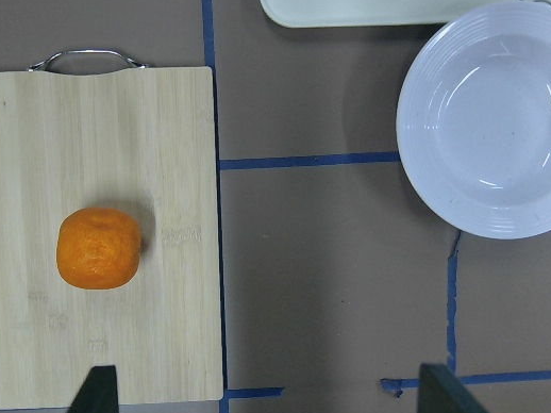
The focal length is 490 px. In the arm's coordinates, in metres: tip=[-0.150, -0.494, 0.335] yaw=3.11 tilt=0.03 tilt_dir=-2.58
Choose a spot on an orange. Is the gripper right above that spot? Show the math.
Orange: pixel (97, 248)
Going straight down, the gripper lands at: (230, 228)
Error right in the picture ≈ -0.118 m
Error up in the picture ≈ -0.007 m
Picture right, in the arm's axes = (cos(yaw), sin(yaw)) = (cos(3.11), sin(3.11)) = (-1.000, 0.032)
Picture up, in the arm's axes = (-sin(yaw), cos(yaw)) = (-0.032, -1.000)
Move = error right · picture right + error up · picture up = -0.118 · (-1.000, 0.032) + (-0.007) · (-0.032, -1.000) = (0.118, 0.003) m
Goal = tip + move = (-0.150, -0.494) + (0.118, 0.003) = (-0.032, -0.491) m
Length of the move = √(0.118² + 0.003²) = 0.118 m
Lined up (within 0.02 m)? 0.118 ≥ 0.02, so no
